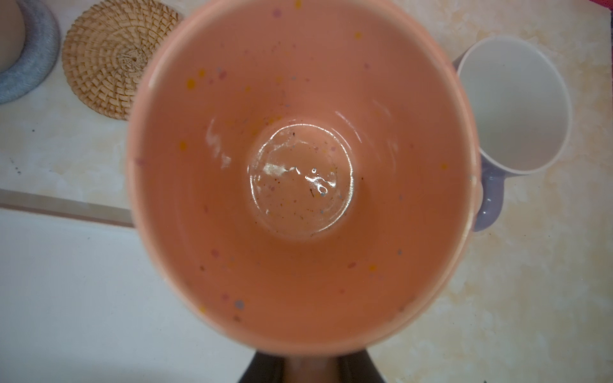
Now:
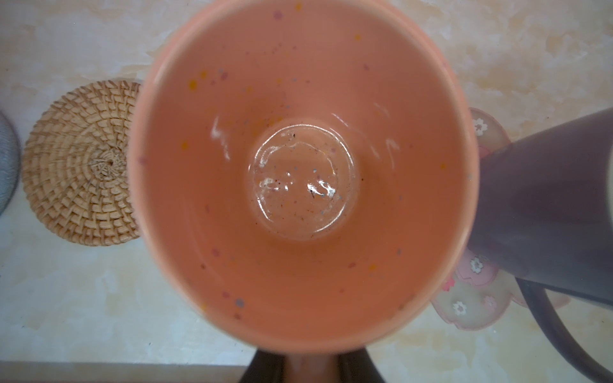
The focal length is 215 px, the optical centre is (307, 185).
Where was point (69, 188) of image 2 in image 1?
[99, 71]
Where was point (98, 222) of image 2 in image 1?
[120, 101]
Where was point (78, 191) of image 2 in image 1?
[106, 75]
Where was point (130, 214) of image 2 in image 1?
hidden
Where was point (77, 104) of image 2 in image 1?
[112, 10]
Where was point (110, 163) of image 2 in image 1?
[134, 59]
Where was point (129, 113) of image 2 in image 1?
[153, 25]
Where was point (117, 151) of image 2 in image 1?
[140, 52]
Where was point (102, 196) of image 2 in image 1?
[125, 83]
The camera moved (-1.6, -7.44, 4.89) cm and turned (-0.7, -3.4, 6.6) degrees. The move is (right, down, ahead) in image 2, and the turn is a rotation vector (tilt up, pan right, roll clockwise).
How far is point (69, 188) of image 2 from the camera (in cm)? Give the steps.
Same point in image 1: (99, 71)
Lens distortion: small, but non-square pixels can throw off triangulation
Depth ≈ 14.5 cm
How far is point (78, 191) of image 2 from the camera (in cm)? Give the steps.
Same point in image 1: (106, 75)
Lens distortion: small, but non-square pixels can throw off triangulation
Depth ≈ 14.4 cm
